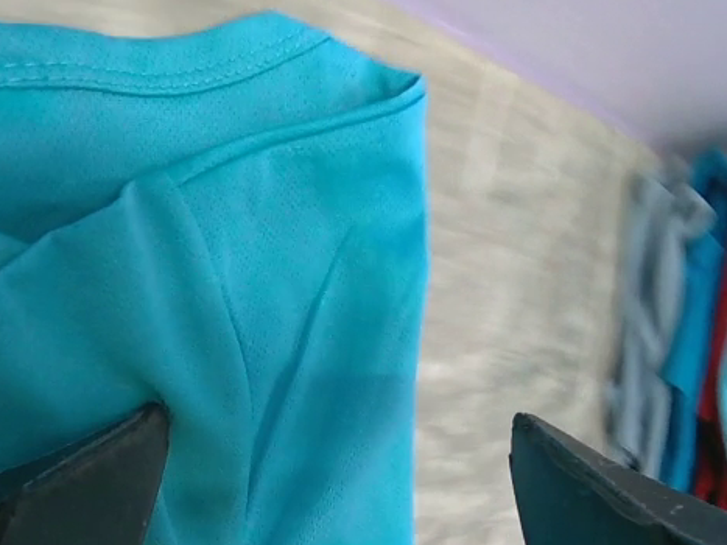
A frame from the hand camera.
Along the tool axis, the teal cloth at x=112, y=223 sits beyond the tool tip by 0.025 meters.
The fabric at x=668, y=215 sits 0.306 meters from the gripper's fingertips.
Aligning the TCP with the teal cloth at x=112, y=223 requires a shift to the left.
